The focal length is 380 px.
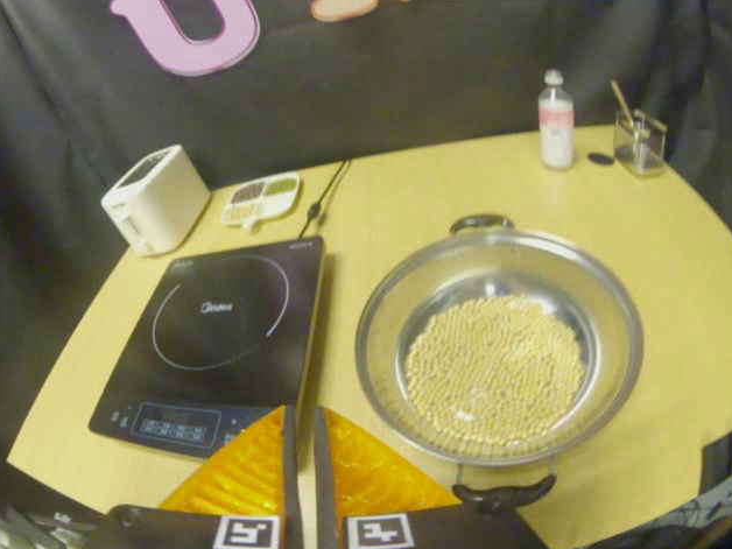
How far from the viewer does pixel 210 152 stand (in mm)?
724

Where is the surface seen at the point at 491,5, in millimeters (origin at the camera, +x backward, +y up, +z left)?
(-475, 530, -258)

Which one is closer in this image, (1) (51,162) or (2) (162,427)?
(2) (162,427)

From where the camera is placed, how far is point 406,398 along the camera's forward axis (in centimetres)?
34.6

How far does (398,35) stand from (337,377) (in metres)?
0.63

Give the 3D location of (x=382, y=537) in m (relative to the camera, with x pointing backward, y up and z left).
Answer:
(-0.065, -0.068, -0.008)

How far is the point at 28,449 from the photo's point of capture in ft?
1.12

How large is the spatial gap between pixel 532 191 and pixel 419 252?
12.27 inches

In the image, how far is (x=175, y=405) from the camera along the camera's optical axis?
0.34m

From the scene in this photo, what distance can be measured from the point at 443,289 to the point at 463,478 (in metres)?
0.23

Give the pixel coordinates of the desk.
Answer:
[698,297]

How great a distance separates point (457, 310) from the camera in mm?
417

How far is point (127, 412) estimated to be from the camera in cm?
33.3

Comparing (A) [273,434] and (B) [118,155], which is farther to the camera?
(B) [118,155]

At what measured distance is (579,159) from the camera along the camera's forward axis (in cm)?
61.9

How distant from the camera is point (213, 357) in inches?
14.93

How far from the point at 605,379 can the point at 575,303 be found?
0.10 metres

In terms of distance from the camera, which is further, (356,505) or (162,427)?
(162,427)
